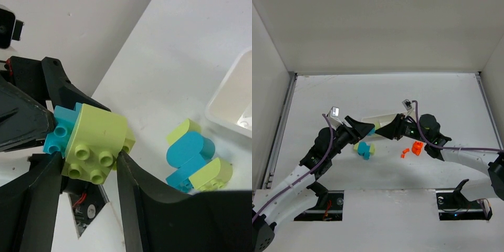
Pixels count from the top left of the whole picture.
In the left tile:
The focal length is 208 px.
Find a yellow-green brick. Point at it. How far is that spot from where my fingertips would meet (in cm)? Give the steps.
Where the fingertips would meet: at (90, 154), depth ≈ 14.9 cm
Yellow-green brick: at (97, 130), depth ≈ 13.1 cm
Forward = object depth − fingertip depth = 13.1 − 14.9 = -1.8 cm
Right of the fingertips ≈ 0.5 cm
Down from the fingertips ≈ -1.7 cm
Distance = √(forward² + right² + down²) = √((-1.8)² + 0.5² + (-1.7)²) = 2.5 cm
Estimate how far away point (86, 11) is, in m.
0.601
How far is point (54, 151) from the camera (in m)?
0.150
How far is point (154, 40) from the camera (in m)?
0.497
